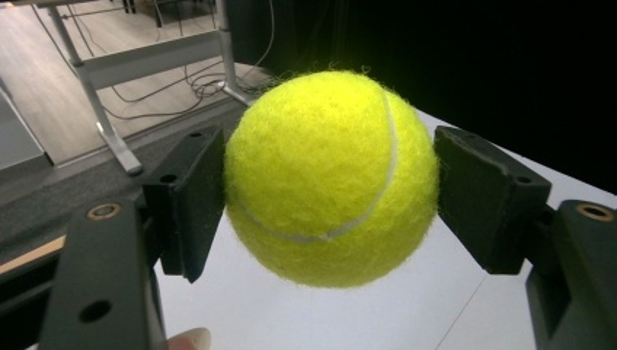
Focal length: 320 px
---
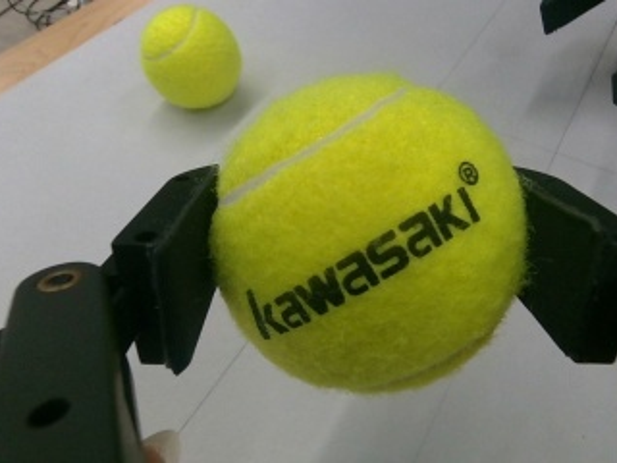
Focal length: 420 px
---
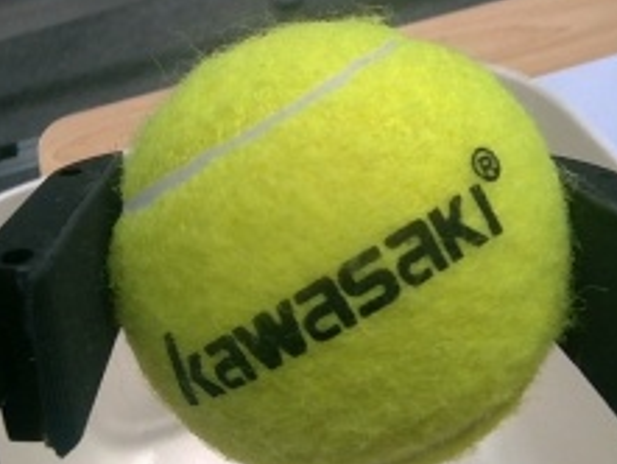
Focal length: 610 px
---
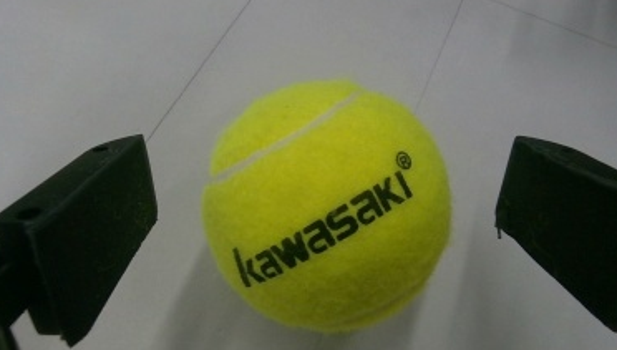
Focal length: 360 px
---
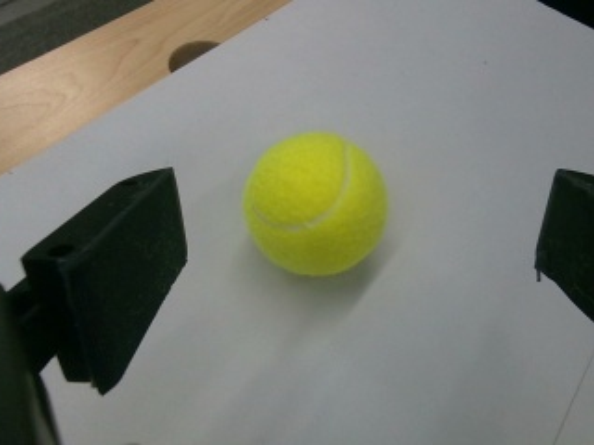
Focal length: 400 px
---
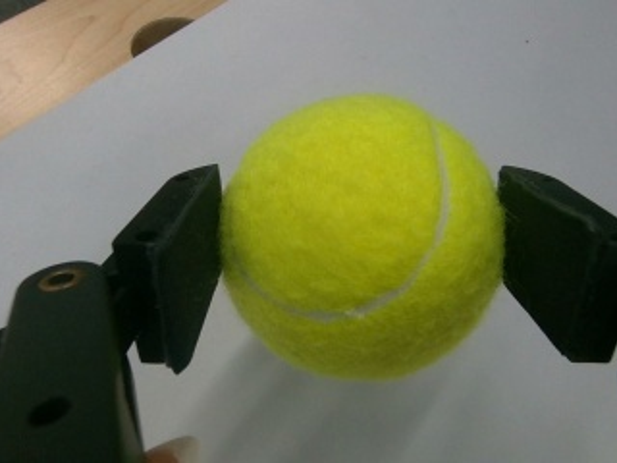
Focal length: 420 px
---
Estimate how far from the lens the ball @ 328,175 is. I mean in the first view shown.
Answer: 0.07 m
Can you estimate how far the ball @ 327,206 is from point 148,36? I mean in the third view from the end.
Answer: 0.14 m
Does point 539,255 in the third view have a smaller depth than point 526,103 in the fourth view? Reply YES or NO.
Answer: YES
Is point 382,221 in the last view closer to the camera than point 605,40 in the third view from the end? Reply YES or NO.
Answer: YES
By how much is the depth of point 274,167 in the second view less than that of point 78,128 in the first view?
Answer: 1.67 m
